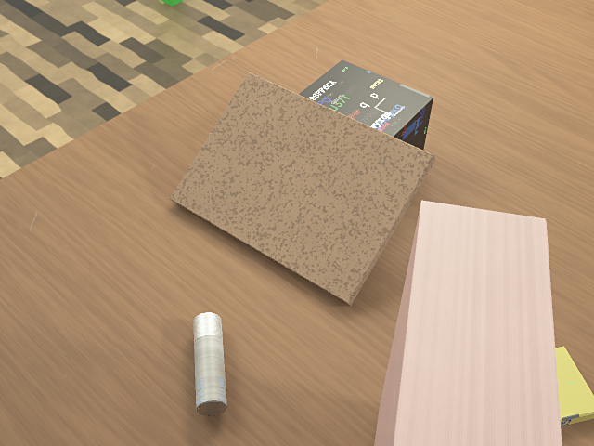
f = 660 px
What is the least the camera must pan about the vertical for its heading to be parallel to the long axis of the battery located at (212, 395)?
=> 8 degrees
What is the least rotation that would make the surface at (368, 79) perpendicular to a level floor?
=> 90 degrees
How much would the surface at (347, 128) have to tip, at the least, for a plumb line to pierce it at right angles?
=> 32 degrees
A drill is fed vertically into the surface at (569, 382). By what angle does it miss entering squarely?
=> 0 degrees
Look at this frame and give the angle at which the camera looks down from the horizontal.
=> 47 degrees
